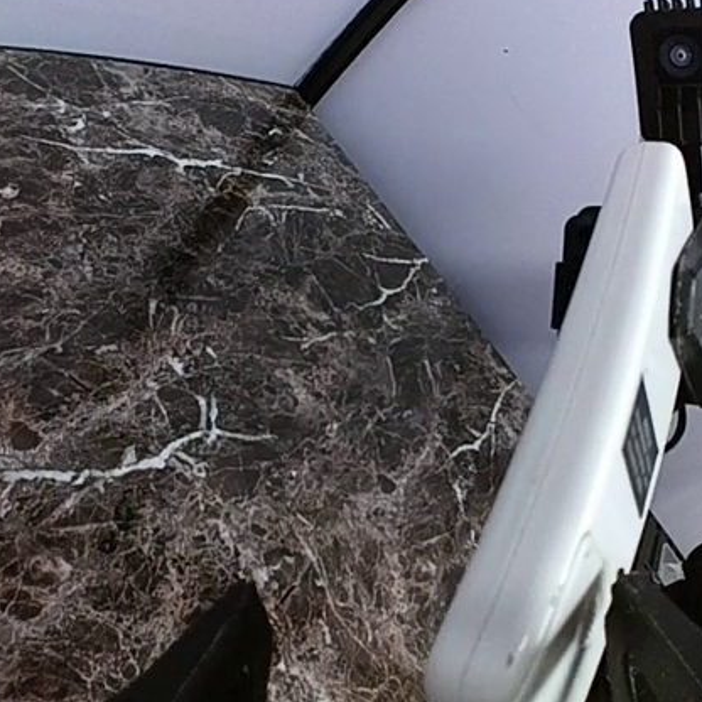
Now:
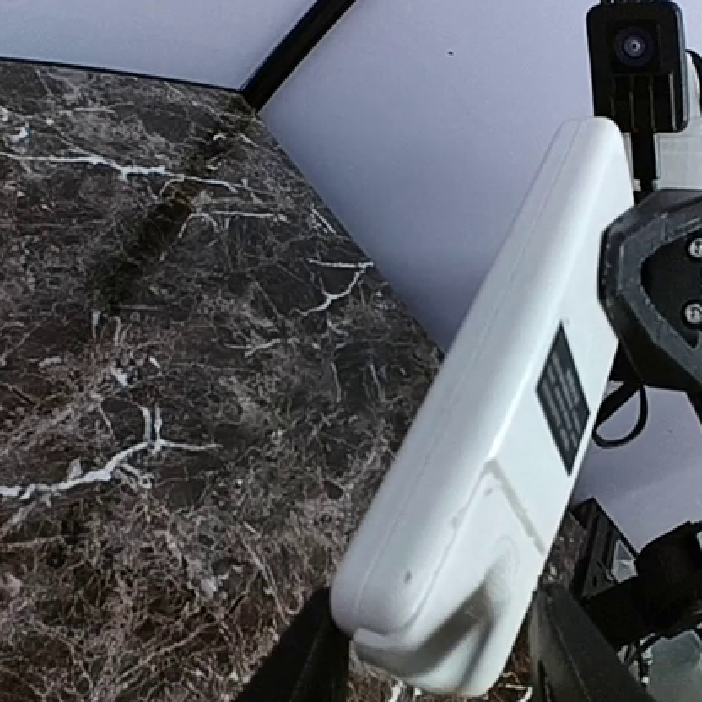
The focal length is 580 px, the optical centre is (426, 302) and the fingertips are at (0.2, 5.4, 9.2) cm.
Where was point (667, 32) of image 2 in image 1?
out of view
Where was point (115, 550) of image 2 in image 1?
[167, 538]
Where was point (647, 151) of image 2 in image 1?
[694, 162]
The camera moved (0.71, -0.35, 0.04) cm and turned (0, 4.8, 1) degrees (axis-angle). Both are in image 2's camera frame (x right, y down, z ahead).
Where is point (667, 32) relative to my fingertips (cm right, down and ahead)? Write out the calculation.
Match in image 1: out of view, so can't triangulate
Depth by eye: about 17.8 cm
Right of the camera: about 8.5 cm
Down from the camera: about -9.5 cm
Offset = (right, down, depth) - fingertips = (8.5, -9.5, 17.8) - (0.2, 5.4, 9.2) = (8.3, -14.9, 8.6) cm
Between the fingers? no
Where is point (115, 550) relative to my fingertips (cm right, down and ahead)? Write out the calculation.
Match in image 1: (167, 538)
Lens distortion: too large to triangulate
Depth by eye: about 24.9 cm
Right of the camera: about -15.9 cm
Down from the camera: about 12.7 cm
Offset = (right, down, depth) - fingertips = (-15.9, 12.7, 24.9) - (0.2, 5.4, 9.2) = (-16.1, 7.3, 15.7) cm
Between the fingers? no
